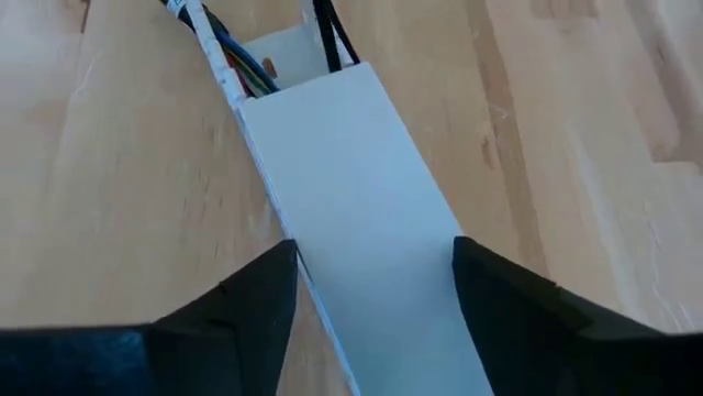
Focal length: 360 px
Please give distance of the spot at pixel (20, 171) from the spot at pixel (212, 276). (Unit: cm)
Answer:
about 10.2 centimeters
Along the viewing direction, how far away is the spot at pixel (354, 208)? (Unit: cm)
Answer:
about 10.4 centimeters
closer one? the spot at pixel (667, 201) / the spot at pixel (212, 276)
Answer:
the spot at pixel (212, 276)
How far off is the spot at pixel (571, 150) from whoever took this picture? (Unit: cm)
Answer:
about 18.7 centimeters
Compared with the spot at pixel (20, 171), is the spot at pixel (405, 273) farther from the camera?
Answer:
no
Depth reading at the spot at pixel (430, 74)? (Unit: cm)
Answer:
about 19.6 centimeters
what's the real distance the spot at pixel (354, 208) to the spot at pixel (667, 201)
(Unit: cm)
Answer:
about 17.8 centimeters
